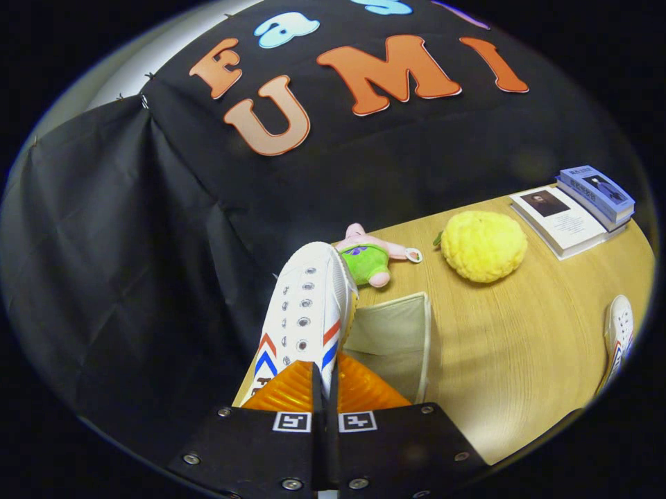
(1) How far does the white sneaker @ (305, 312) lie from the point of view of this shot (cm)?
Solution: ~15 centimetres
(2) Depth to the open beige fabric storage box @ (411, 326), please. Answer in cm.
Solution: ~27 centimetres
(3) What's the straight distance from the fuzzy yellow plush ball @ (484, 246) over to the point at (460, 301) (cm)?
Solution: ~13 centimetres
